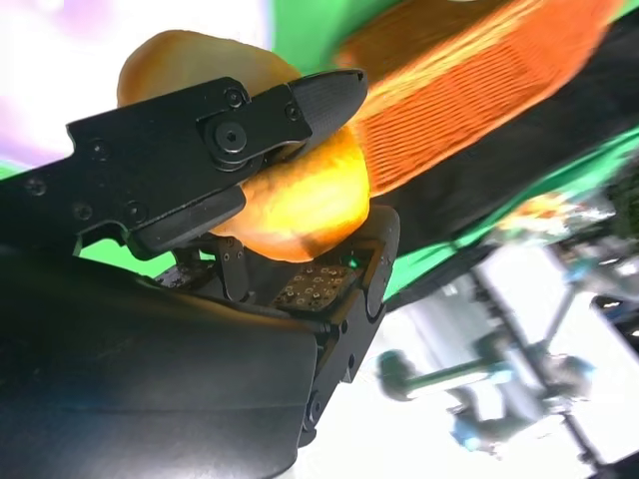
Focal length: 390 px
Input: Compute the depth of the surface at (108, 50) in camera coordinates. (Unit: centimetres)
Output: I'd say 22.8 centimetres.
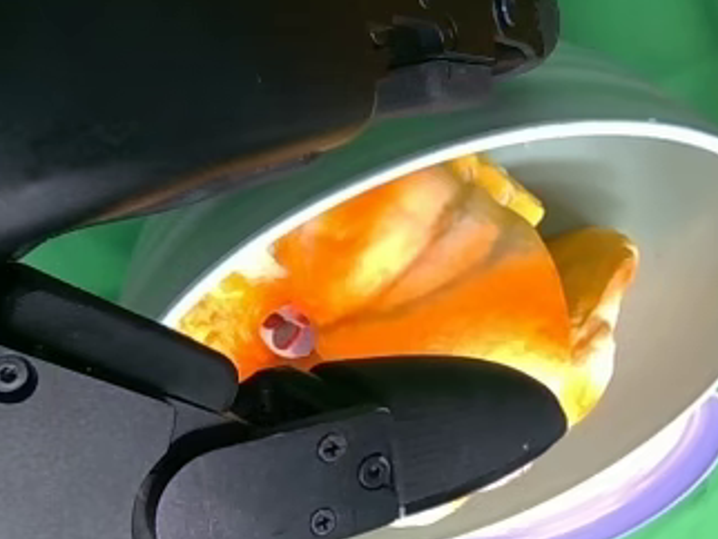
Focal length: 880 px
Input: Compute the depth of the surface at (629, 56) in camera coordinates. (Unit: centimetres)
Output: I'd say 30.6 centimetres.
